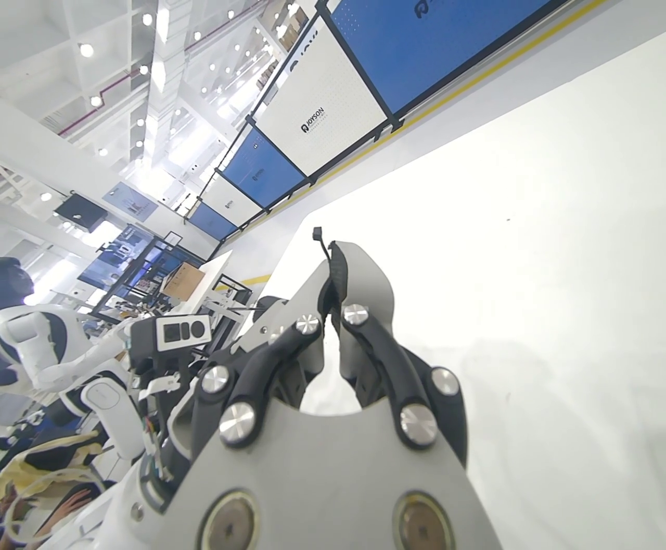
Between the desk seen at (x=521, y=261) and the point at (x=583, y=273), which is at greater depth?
the desk seen at (x=521, y=261)
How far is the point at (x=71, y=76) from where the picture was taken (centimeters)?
about 351.4 cm
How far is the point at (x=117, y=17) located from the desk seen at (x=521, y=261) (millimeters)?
about 5812 mm
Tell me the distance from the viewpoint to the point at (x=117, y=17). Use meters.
about 3.338 m
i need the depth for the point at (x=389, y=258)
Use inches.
about 14.0 in
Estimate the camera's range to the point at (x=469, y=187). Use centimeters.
about 32.2 cm
